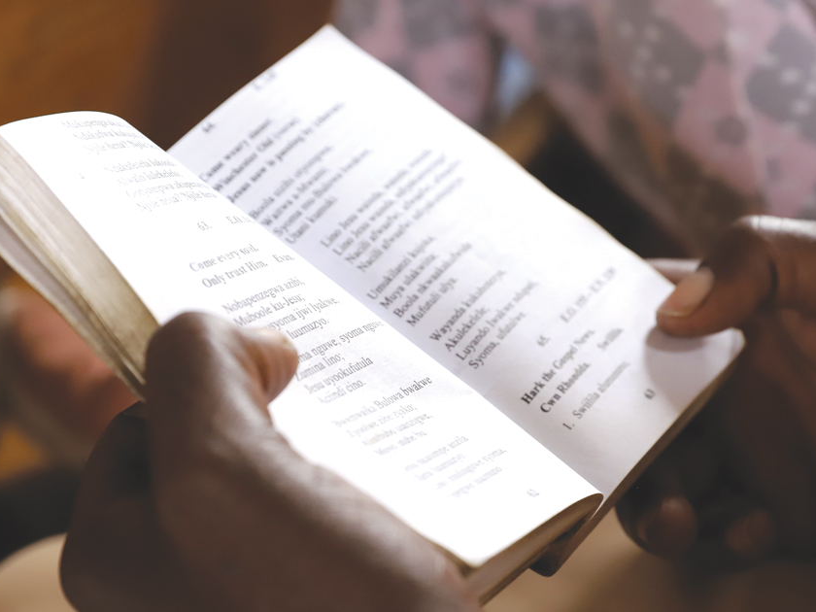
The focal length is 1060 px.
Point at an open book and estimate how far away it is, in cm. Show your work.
Position in the image: (368, 296)
Edges: (1, 127), (671, 436)
Size in the image = √((671 − 1)² + (436 − 127)²) = 738 px
True size ≈ 16.5 cm
Distance = focal length × true size / size in the image = 1060 × 16.5 / 738 = 23.7 cm
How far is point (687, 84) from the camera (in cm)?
32.3
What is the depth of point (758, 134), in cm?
32.1
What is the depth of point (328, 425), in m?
0.194
